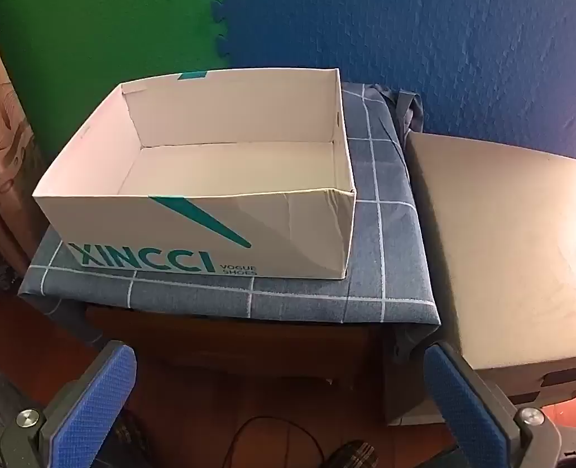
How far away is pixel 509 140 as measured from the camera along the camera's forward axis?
653mm

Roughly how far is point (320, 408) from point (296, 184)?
0.517 m

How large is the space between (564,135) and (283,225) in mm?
788

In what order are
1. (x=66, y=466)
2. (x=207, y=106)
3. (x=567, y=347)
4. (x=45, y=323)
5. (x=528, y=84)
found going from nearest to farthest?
(x=66, y=466) → (x=567, y=347) → (x=207, y=106) → (x=528, y=84) → (x=45, y=323)

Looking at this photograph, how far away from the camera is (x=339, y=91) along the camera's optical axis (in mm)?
383

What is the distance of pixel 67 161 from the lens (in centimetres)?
30.9

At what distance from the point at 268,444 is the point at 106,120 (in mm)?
674

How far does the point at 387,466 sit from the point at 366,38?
0.853 metres

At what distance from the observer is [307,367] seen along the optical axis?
524 millimetres

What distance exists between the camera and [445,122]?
25.87 inches

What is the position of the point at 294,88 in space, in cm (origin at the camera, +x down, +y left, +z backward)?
(-18.2, -0.9, -40.4)

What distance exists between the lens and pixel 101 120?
36.7 centimetres

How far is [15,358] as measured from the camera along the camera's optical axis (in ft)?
2.413

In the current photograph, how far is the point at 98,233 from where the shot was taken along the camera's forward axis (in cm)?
29.0

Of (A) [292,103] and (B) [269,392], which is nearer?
(A) [292,103]

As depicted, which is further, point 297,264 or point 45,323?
point 45,323

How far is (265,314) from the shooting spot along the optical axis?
31.7cm

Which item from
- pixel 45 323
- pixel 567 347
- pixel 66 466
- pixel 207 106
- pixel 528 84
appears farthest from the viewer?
pixel 45 323

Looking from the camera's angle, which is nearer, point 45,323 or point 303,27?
point 303,27

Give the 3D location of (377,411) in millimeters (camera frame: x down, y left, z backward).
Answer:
(387, -198, -665)

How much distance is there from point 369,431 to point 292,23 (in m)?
0.830

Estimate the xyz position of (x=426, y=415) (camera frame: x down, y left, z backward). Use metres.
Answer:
(0.310, -0.241, -0.497)

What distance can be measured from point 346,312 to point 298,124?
0.260 metres
